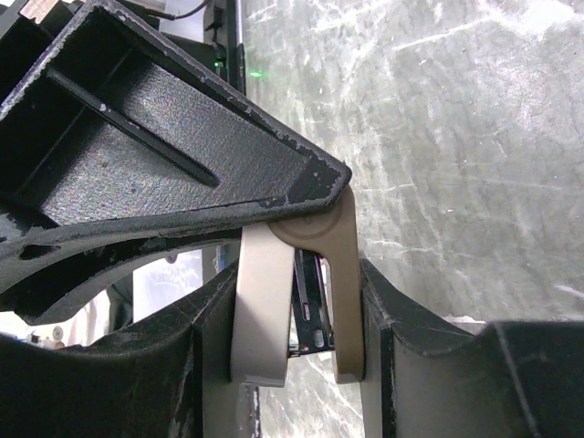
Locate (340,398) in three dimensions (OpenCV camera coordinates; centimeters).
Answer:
(3.0, 10.9, 23.9)

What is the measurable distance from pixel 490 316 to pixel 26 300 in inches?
6.88

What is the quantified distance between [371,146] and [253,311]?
142mm

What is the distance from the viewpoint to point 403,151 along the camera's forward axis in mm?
201

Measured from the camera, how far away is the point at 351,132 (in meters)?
0.239

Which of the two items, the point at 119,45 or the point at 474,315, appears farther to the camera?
the point at 474,315

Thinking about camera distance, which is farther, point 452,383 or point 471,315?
point 471,315

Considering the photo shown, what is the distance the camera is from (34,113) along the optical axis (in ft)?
0.344

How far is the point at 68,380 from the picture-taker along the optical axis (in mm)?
48

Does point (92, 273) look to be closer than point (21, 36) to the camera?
No

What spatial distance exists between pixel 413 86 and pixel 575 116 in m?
0.082

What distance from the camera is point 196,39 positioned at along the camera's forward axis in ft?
1.439

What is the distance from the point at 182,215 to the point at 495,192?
0.124 m

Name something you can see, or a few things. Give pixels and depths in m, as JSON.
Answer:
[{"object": "stapler", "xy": [346, 311], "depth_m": 0.110}]

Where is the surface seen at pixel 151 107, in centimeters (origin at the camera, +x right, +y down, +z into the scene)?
(-3.9, -3.1, 11.3)

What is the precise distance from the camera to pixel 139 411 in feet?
0.197

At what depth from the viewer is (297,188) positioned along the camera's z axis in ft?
0.350

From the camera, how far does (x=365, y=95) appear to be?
0.229 metres
